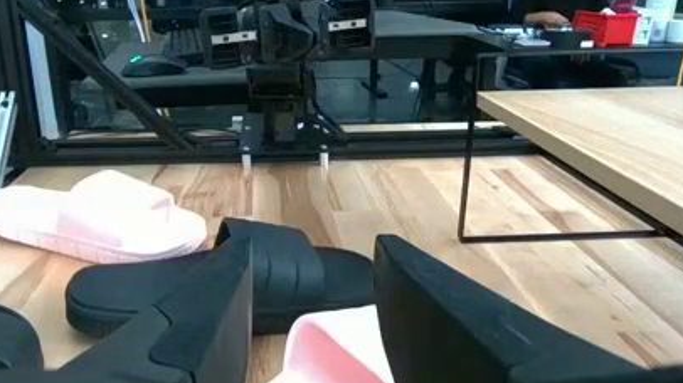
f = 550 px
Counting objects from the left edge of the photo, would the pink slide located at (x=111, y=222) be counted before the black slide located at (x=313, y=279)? yes
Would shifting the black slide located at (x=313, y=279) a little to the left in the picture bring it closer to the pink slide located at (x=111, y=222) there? yes
